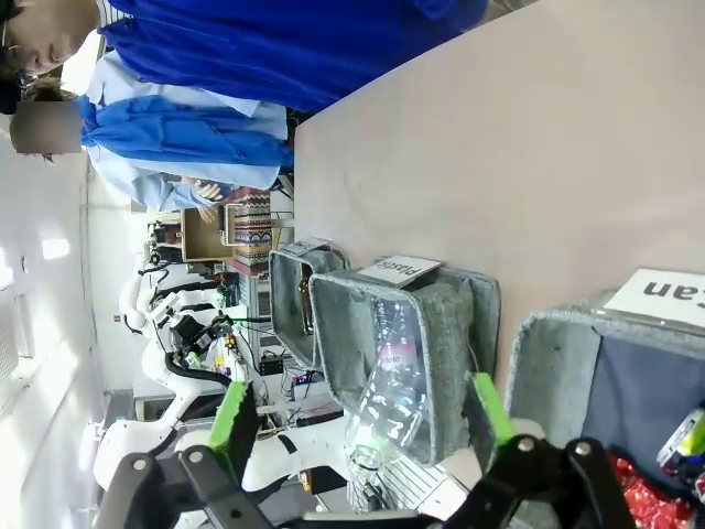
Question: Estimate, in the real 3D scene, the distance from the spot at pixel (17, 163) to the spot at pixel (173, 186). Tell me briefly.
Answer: ~100.4 inches

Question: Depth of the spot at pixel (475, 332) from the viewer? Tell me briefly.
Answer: Around 17.5 inches.

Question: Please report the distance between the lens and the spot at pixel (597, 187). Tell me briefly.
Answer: Roughly 12.0 inches.

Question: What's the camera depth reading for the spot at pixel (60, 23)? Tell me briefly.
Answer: Approximately 15.6 inches.

